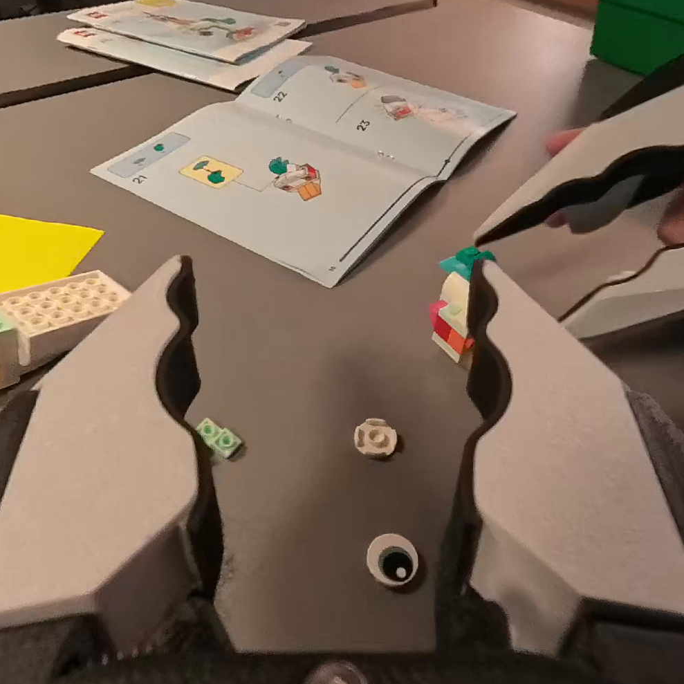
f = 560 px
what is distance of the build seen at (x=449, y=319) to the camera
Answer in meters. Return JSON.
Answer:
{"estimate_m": 0.219}
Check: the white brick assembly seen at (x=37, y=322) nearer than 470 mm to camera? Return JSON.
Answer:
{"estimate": true}
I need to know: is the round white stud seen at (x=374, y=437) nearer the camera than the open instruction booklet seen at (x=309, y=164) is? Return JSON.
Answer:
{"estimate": true}
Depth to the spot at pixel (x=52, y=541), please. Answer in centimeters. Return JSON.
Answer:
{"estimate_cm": 6.8}
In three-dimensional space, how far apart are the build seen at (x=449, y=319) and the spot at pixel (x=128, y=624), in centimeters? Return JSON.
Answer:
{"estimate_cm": 17.3}
